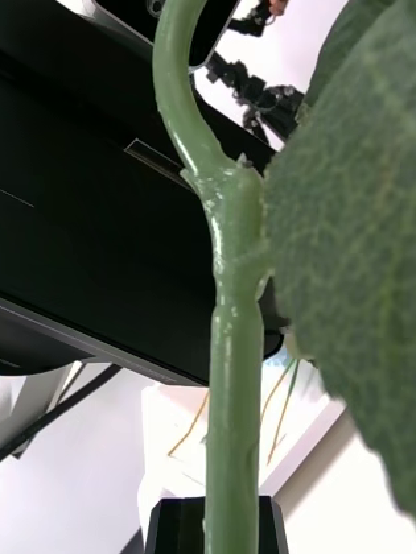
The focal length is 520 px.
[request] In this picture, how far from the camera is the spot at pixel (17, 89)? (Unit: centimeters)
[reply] 10.9
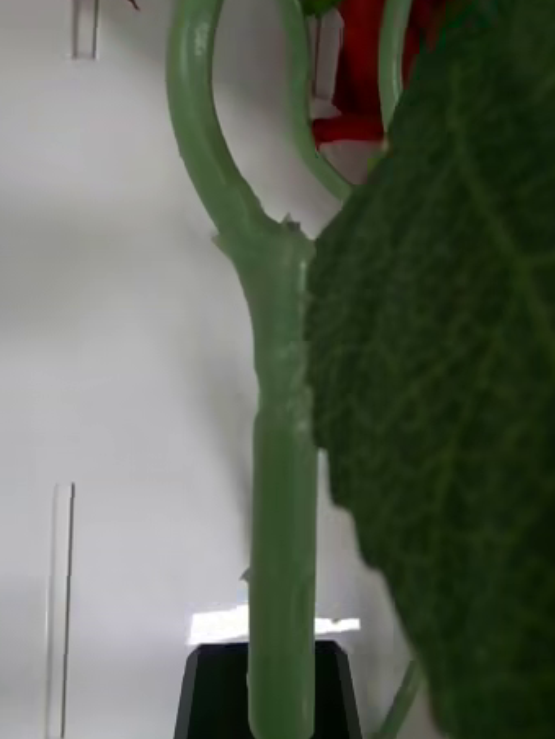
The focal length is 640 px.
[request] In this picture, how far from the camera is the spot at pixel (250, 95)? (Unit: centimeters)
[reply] 15.5
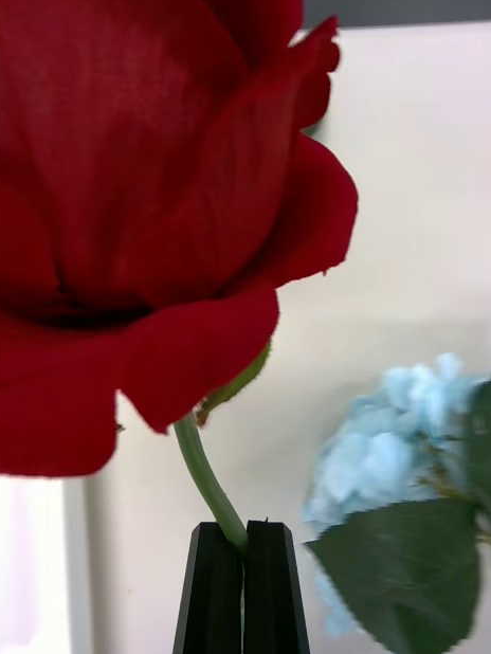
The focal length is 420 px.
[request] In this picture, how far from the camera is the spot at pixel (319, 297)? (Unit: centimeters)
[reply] 28.2
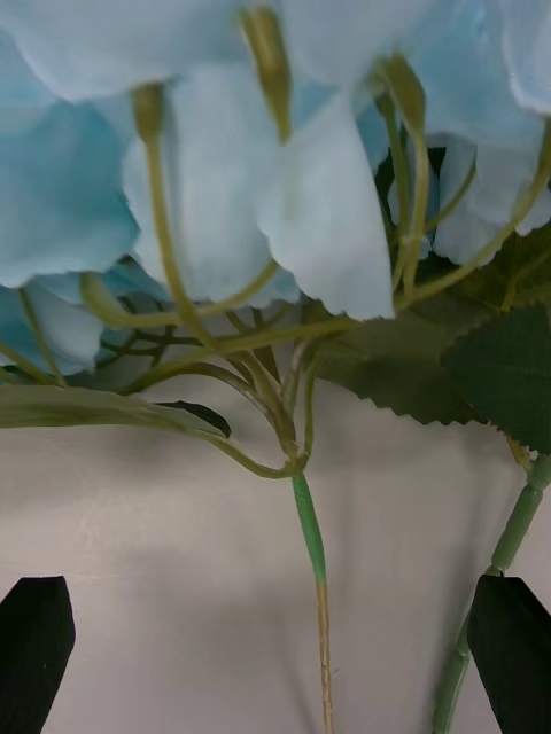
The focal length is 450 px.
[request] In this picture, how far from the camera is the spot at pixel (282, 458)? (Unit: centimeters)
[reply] 13.6
